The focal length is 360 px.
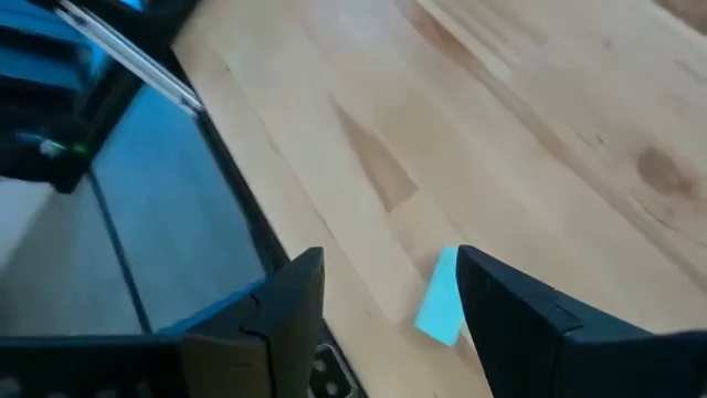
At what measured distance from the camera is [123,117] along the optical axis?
1.647 feet

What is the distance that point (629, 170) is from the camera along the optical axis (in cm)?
21.3

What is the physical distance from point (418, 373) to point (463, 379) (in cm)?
3.3

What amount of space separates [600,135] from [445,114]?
0.332 feet

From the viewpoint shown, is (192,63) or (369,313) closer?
(369,313)

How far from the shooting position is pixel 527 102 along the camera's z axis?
244 mm

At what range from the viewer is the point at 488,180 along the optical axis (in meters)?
0.25

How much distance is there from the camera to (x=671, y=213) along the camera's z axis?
0.20 meters

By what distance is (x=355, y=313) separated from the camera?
0.964ft

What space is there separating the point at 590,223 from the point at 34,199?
296.2cm

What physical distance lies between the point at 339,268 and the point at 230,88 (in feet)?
0.77

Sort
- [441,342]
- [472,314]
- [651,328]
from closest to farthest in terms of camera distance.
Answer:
[472,314] → [651,328] → [441,342]

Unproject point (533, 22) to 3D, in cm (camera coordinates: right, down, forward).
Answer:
(11.9, -12.2, 24.6)

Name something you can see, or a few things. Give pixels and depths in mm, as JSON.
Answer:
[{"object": "block", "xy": [439, 299], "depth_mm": 247}, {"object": "black frame rail", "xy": [253, 210], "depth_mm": 357}]

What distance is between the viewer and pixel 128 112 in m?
0.50

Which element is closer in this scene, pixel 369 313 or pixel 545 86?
pixel 545 86

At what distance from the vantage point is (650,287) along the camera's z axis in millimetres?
204

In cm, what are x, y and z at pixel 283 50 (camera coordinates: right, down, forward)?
(-7.8, -14.9, 35.8)
